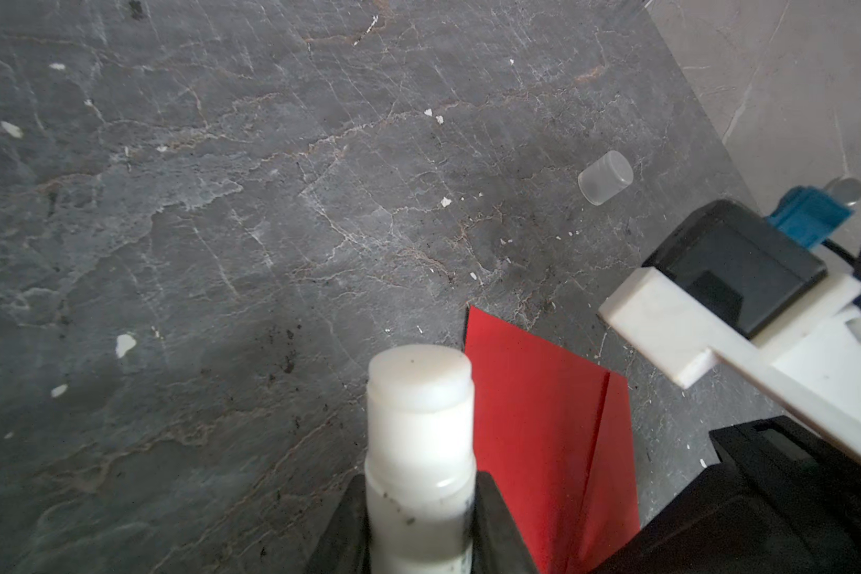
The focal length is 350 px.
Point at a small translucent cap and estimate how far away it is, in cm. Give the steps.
Location: (605, 177)
Edges: (594, 162), (617, 194)
Apparent size = √((617 - 594)² + (194 - 162)²) = 39 px
Real size ≈ 2.6 cm
Distance = focal length · real size / apparent size = 350 · 2.6 / 39 = 23.3 cm
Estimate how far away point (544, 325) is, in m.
0.185
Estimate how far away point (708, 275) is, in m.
0.097
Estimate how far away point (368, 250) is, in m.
0.149
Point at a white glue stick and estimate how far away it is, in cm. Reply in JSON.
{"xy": [418, 414], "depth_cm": 6.6}
